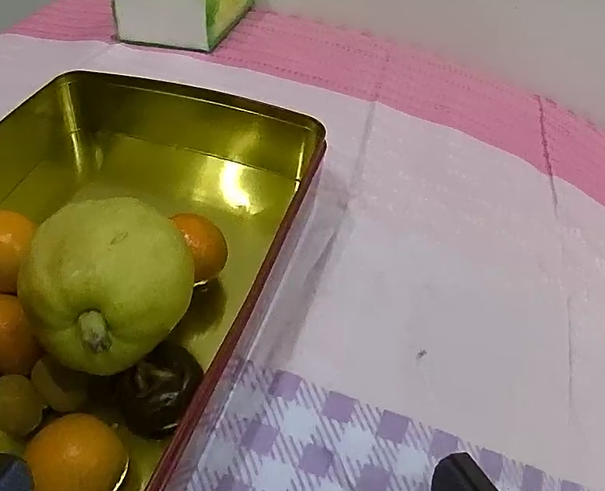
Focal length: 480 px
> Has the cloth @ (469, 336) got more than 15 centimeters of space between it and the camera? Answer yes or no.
yes
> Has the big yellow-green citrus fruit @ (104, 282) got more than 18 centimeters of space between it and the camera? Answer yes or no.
no
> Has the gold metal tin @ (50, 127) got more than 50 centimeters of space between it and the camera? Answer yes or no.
no
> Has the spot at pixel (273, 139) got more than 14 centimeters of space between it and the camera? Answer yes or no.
yes
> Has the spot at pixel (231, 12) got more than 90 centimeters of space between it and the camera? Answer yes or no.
no
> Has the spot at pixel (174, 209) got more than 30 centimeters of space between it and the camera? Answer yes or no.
no
